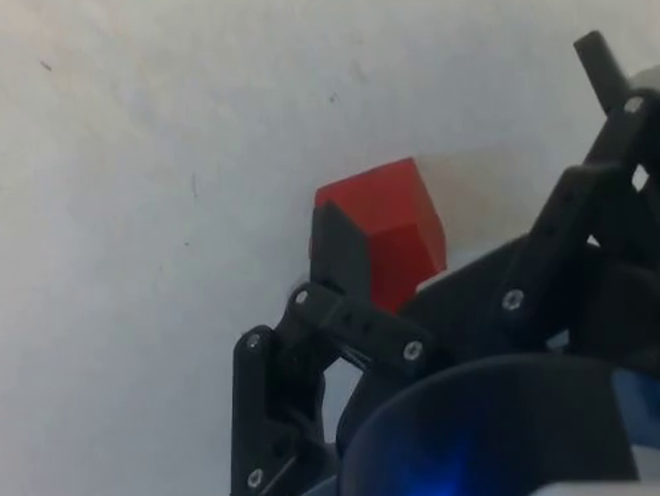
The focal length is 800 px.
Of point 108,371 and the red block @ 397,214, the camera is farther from point 108,371.
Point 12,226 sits 16.1 inches from the camera.
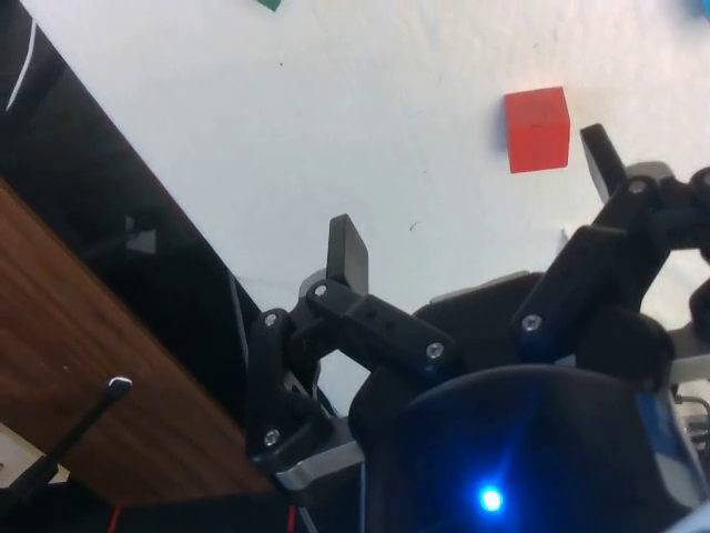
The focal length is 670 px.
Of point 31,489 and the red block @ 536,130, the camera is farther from point 31,489.
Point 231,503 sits 50.3 inches from the camera.
